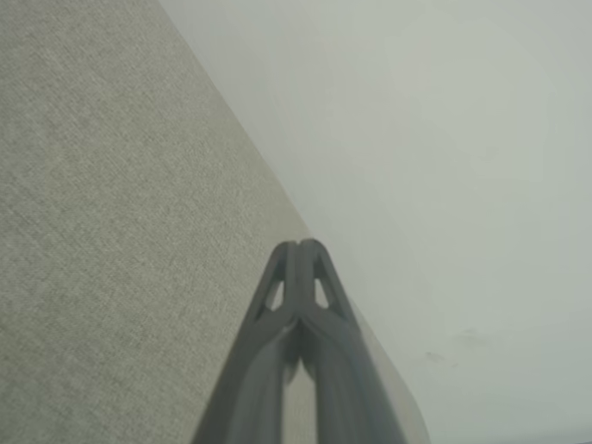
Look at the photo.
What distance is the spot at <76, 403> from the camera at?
Approx. 16.8 cm

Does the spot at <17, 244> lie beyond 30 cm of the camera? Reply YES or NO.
NO

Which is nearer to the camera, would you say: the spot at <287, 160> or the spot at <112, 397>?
The spot at <112, 397>

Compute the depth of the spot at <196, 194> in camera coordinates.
Approx. 28.8 cm

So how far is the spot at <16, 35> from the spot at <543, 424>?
Approx. 122.7 cm

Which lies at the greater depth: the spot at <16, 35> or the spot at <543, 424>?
The spot at <543, 424>

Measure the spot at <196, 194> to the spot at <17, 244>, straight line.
Approx. 12.9 cm

